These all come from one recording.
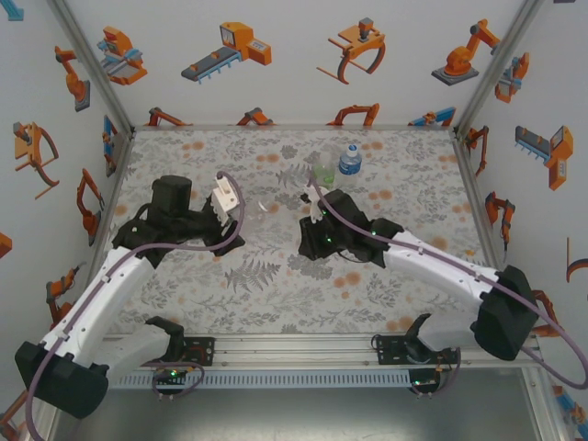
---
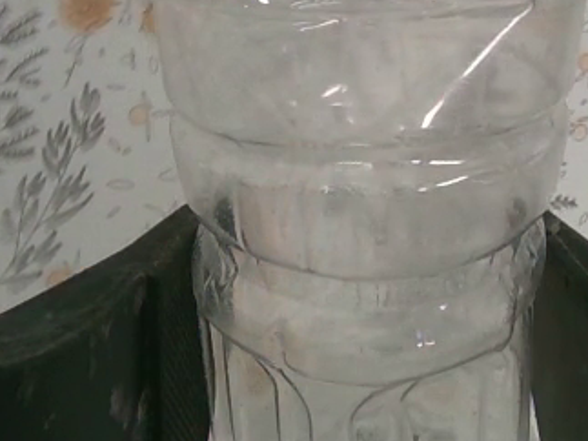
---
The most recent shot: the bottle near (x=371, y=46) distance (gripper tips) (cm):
6.1
